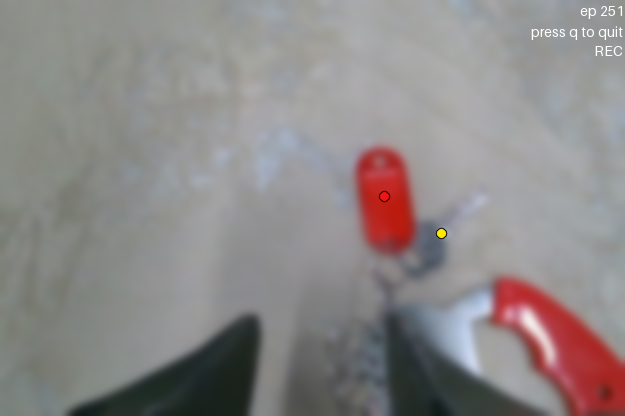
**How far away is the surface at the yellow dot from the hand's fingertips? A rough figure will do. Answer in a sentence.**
Measured from the fingertips, the surface at the yellow dot is 8 cm away.

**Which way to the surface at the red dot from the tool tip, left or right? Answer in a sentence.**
The side of the gripper that the surface at the red dot is on is the right.

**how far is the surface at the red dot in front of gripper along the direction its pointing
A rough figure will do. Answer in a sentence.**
Ignoring sideways offset, the surface at the red dot is ahead of the fingertips along the gripper's pointing direction by 7 cm.

